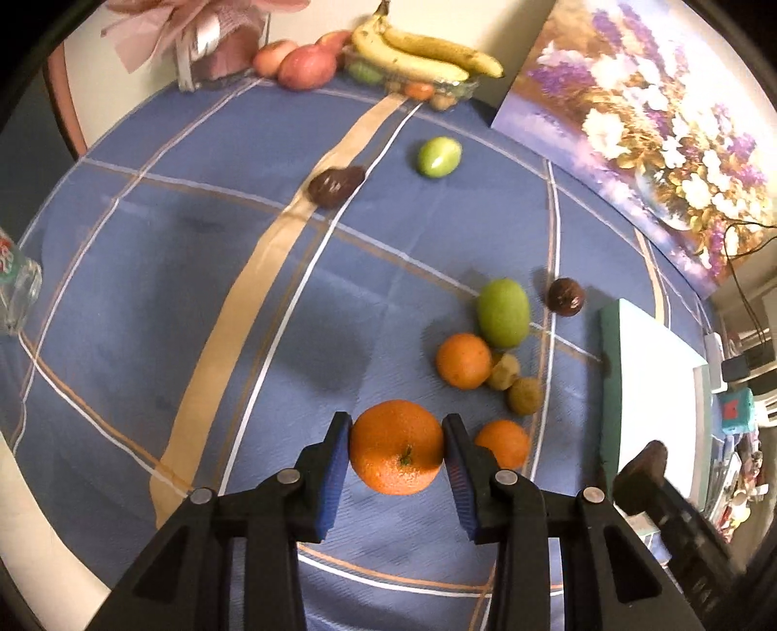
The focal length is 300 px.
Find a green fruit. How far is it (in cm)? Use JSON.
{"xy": [503, 303], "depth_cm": 18.5}
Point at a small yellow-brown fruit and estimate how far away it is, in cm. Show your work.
Location: (505, 371)
Opposite edges: (500, 390), (509, 353)
Span in pixels = sqrt((509 - 500)^2 + (390 - 353)^2) = 38 px
True span ≈ 2.5 cm
Distance from the camera = focal length * true span / span in pixels = 300 * 2.5 / 38 = 19.7 cm
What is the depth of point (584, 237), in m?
0.281
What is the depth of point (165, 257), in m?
0.171
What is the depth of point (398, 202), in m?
0.230
